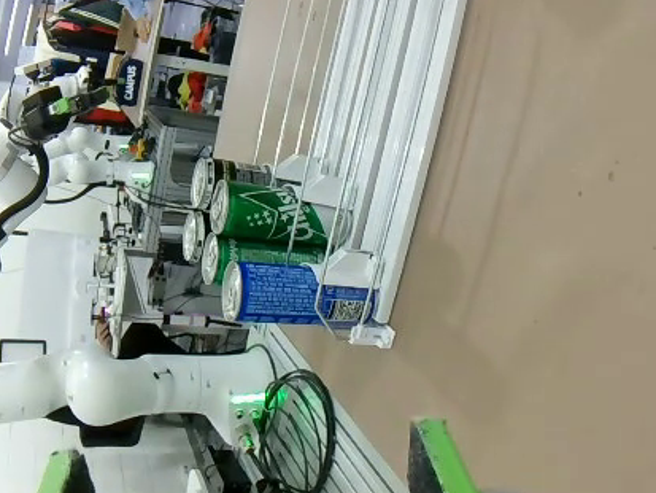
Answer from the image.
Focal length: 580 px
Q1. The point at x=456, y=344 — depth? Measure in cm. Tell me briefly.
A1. The point at x=456, y=344 has a depth from the camera of 43.8 centimetres.

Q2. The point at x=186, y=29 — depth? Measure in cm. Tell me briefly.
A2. The point at x=186, y=29 has a depth from the camera of 444.5 centimetres.

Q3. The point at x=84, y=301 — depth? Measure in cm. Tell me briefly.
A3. The point at x=84, y=301 has a depth from the camera of 262.0 centimetres.

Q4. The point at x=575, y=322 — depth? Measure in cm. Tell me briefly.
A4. The point at x=575, y=322 has a depth from the camera of 33.7 centimetres.

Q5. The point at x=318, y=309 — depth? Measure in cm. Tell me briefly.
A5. The point at x=318, y=309 has a depth from the camera of 49.4 centimetres.

